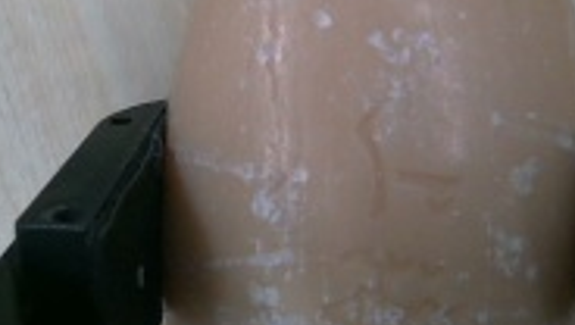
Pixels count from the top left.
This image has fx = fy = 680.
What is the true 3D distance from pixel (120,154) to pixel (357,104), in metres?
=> 0.028 m
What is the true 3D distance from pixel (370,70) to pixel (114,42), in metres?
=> 0.065 m
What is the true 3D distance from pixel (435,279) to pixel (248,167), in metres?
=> 0.024 m
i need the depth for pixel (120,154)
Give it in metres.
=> 0.080 m
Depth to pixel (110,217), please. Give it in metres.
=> 0.070 m
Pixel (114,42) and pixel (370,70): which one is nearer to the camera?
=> pixel (370,70)
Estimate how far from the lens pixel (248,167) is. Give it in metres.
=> 0.076 m
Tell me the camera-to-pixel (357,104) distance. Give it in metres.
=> 0.073 m
